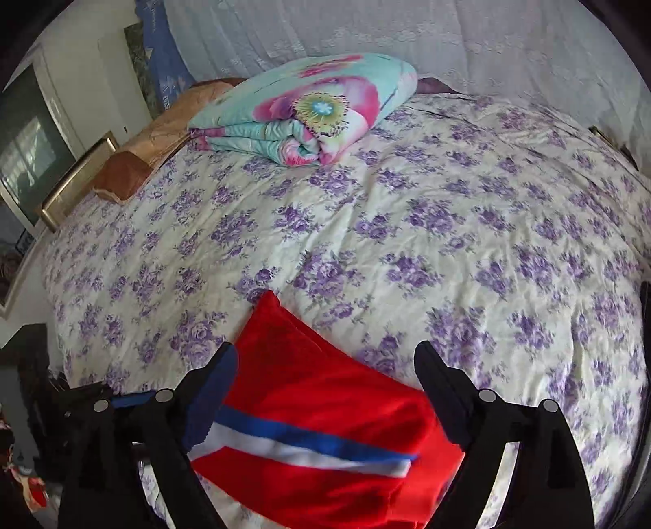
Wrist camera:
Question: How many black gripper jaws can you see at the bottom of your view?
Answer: I can see two black gripper jaws.

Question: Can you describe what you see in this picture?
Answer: A bed with a purple-and-white floral sheet has a folded colorful blanket and a brown pillow on it, while two black gripper jaws are near a red cloth with blue and white stripes.

Question: distance camera pixel (x=185, y=160)
I need it in mm. Number only.
Answer: 489

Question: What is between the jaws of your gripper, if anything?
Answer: A red cloth with blue and white stripes.

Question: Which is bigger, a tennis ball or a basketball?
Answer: A basketball is bigger than a tennis ball.

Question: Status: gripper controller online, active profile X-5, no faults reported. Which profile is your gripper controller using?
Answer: The active profile is X-5.

Question: Give me the range from the camera to pixel (x=139, y=363). I need it in mm. Number only.
Answer: 237

